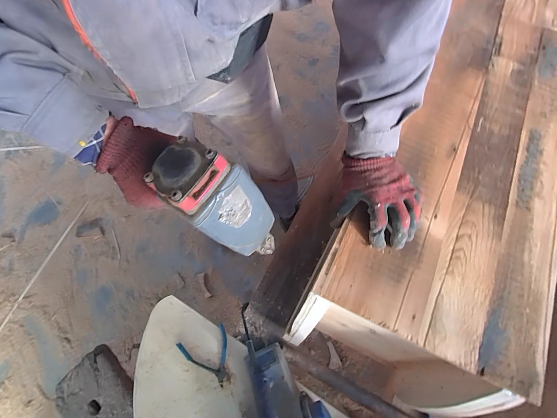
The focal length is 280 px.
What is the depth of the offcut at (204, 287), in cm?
121.0
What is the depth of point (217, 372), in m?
0.611
